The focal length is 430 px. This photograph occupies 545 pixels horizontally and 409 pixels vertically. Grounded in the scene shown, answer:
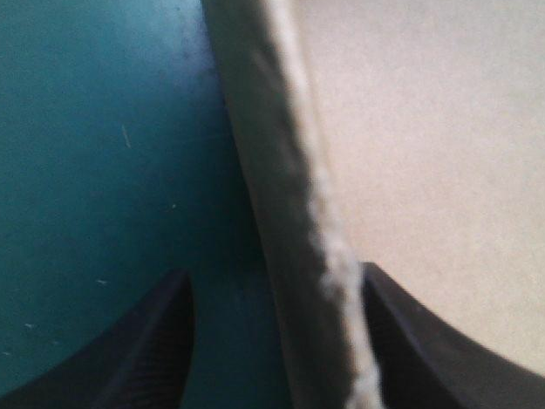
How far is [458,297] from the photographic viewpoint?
6.32 inches

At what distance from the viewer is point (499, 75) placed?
13.8 cm

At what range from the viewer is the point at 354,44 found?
0.130 m

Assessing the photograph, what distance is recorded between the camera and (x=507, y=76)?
138mm

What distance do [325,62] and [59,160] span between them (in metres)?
0.088

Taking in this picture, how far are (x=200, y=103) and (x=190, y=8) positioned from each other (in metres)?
0.027

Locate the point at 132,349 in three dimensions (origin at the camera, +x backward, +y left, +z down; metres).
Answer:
(-0.079, 0.025, 0.026)

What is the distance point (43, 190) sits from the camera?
0.136 m

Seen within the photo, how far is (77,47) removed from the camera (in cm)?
12.4

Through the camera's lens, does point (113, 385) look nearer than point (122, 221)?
Yes

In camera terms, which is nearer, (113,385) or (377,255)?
(113,385)

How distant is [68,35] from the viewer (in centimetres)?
12.3

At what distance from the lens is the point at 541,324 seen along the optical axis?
168mm

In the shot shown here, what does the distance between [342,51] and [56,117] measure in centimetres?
8.9

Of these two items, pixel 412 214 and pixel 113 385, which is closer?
pixel 113 385

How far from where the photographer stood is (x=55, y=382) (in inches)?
2.72

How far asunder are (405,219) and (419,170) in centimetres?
1.7

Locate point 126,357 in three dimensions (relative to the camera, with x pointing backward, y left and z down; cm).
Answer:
(-7.6, 2.5, 2.6)

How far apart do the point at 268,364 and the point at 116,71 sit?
0.376 feet

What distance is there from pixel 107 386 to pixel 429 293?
12.2cm

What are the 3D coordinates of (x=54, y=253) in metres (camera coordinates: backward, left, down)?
(-0.142, 0.071, 0.016)
